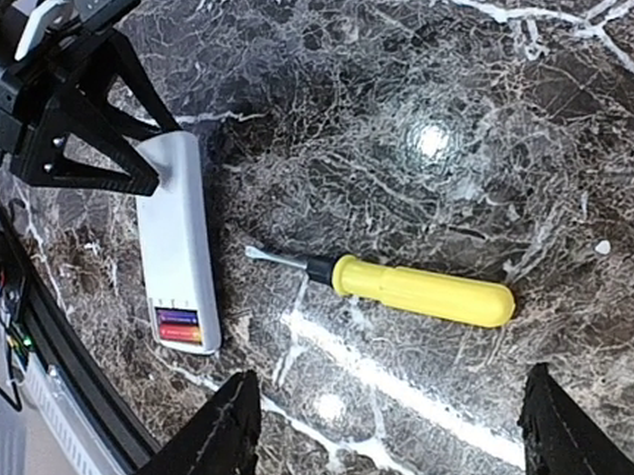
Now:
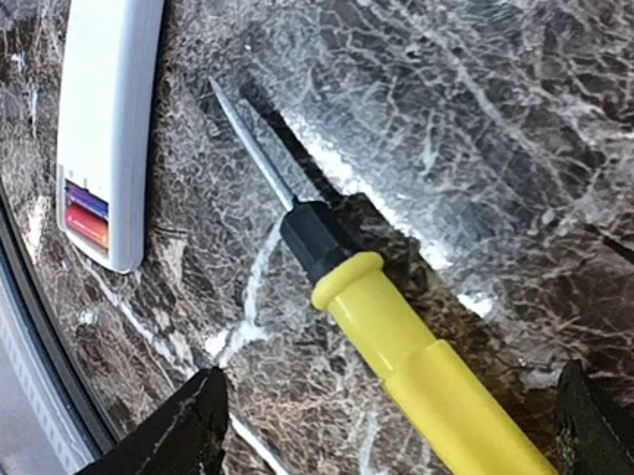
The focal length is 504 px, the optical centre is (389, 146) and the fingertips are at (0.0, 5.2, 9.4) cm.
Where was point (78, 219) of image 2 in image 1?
[171, 329]
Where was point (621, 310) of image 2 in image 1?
[467, 256]
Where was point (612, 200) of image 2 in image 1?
[447, 210]
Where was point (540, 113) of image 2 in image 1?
[410, 185]
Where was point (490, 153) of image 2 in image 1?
[394, 209]
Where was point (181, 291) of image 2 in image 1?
[249, 347]
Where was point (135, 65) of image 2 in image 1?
[196, 223]
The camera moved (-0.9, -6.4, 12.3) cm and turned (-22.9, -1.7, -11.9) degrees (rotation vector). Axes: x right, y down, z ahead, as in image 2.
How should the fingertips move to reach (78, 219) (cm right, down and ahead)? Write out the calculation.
Match in image 1: (171, 329)
Lens distortion: too large to triangulate
Depth ≈ 17.4 cm
Right of the camera ≈ -12.5 cm
Down from the camera ≈ 2.9 cm
Offset = (right, down, depth) - fingertips = (-12.5, 2.9, 17.4) - (0.0, 5.2, 9.4) = (-12.5, -2.3, 8.0) cm
Between the fingers? no
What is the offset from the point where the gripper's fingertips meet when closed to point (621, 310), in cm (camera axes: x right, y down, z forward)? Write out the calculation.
Match in image 1: (467, 256)
Lens distortion: large, but it mostly cancels out here
Corrected for the turn = (467, 256) rotated by (22.9, 1.7, 11.9) degrees = (478, 69)
Disparity in y = 69 - 310 = -241 px
Pixels from centre = 69 - 146 = -77 px
Depth = (focal length · move down - pixels from centre · move ahead) / disparity = (504 · (-6.4) - (-77) · 12.3) / (-241) = (-3225.6 - (-947.1)) / (-241) = -2278.5 / (-241) = 9.5 cm
Right of the camera ≈ 4.9 cm
Down from the camera ≈ 3.5 cm
Offset = (right, down, depth) - fingertips = (4.9, 3.5, 9.5) - (0.0, 5.2, 9.4) = (4.9, -1.7, 0.1) cm
Between the fingers? maybe
